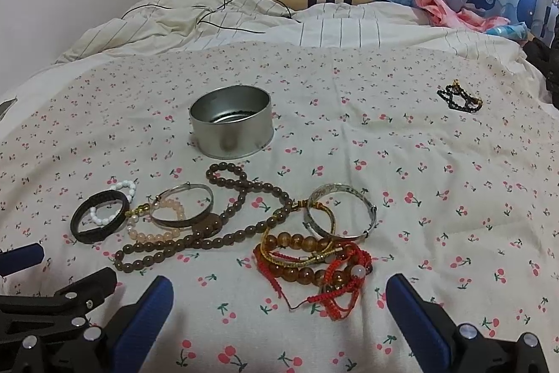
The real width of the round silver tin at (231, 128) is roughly 0.091 meters.
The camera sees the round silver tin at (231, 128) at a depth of 0.261 meters.
